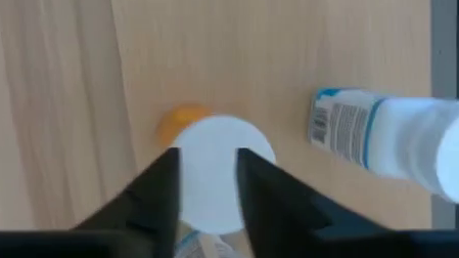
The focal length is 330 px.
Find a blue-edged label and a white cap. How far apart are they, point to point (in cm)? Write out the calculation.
Blue-edged label: pixel (345, 106), depth ≈ 16.5 cm
White cap: pixel (209, 141), depth ≈ 12.2 cm
Difference in the image plane ≈ 7.3 cm
Depth difference = 16.5 − 12.2 = 4.3 cm
Distance = √(difference in the image plane² + depth difference²) = √(7.3² + 4.3²) = 8.5 cm
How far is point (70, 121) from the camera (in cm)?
22.4
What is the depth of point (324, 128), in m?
0.180
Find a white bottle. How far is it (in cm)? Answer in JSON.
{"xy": [433, 141], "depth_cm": 12.0}
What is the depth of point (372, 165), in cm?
14.5
